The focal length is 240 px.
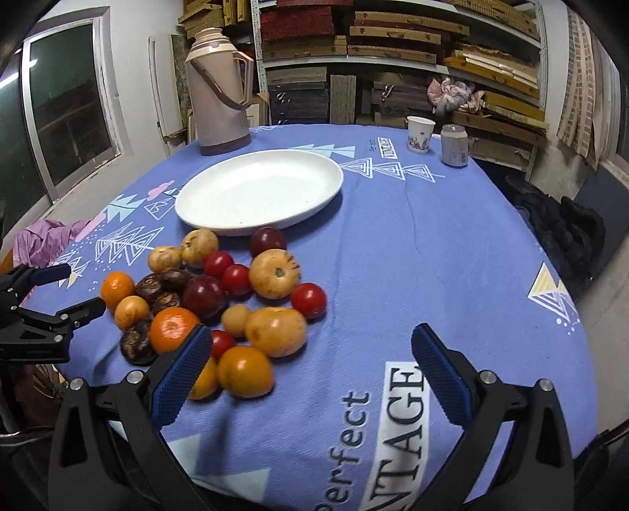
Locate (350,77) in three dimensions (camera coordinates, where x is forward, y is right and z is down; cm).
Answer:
(114.4, 24.2, -109.8)

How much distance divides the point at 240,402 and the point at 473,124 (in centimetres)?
156.7

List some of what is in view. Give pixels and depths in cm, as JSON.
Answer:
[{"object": "tall flask", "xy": [218, 90], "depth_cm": 46.0}, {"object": "can", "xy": [454, 146], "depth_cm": 41.5}, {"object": "paper cup", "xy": [420, 134], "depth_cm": 48.2}, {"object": "printed lettering", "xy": [401, 425], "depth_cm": 12.5}]

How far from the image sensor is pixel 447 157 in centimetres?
44.6

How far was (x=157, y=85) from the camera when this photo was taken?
1.06 m

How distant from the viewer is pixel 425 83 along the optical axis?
1073 mm

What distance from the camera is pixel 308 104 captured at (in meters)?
1.31

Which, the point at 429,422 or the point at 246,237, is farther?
the point at 246,237

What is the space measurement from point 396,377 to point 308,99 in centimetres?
158.0

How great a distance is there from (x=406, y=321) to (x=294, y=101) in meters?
1.56

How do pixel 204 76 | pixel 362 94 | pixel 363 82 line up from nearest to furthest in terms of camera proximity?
pixel 204 76
pixel 363 82
pixel 362 94

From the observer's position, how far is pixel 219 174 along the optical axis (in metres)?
0.41

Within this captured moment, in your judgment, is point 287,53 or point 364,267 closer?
point 364,267

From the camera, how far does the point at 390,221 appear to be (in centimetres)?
30.2

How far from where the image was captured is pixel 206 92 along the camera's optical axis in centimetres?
46.8

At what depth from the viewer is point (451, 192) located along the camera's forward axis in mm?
358

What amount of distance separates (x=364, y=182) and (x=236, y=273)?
277 millimetres

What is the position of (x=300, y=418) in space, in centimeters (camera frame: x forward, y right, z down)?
(13.6, -0.7, 10.7)
